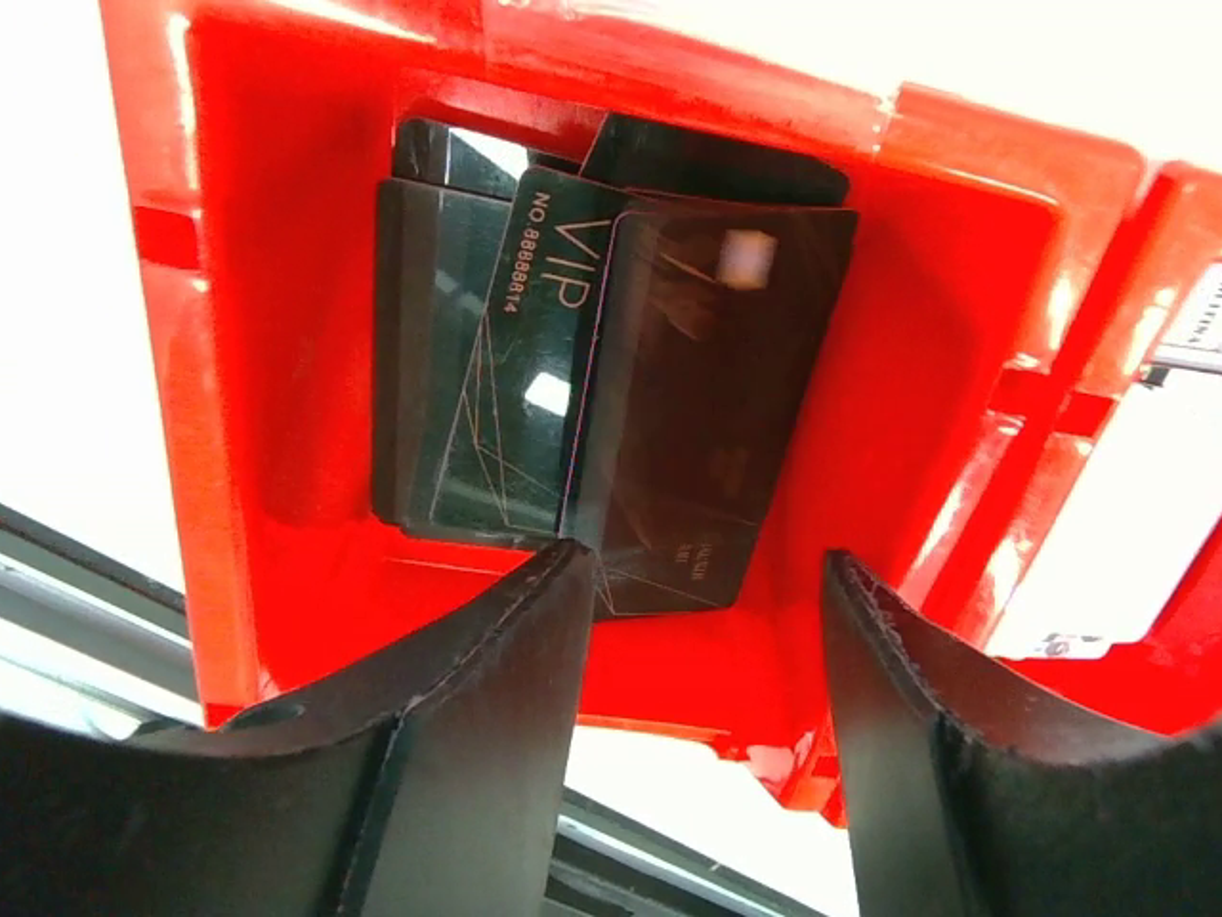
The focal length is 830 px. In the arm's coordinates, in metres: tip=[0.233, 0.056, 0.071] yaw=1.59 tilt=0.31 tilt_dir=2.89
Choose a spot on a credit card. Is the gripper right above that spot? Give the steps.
Credit card: at (720, 277)
Going straight down, the gripper lands at: (693, 427)
Error right in the picture ≈ 0.007 m
Error up in the picture ≈ 0.036 m
Picture right, in the arm's axes = (cos(yaw), sin(yaw)) = (cos(1.59), sin(1.59)) = (-0.019, 1.000)
Picture up, in the arm's axes = (-sin(yaw), cos(yaw)) = (-1.000, -0.019)
Move = error right × picture right + error up × picture up = 0.007 × (-0.019, 1.000) + 0.036 × (-1.000, -0.019) = (-0.036, 0.006) m
Target = tip + move = (0.233, 0.056) + (-0.036, 0.006) = (0.197, 0.062) m
Length of the move = √((-0.036)² + 0.006²) = 0.036 m
Lined up (within 0.02 m)? 0.036 ≥ 0.02, so no
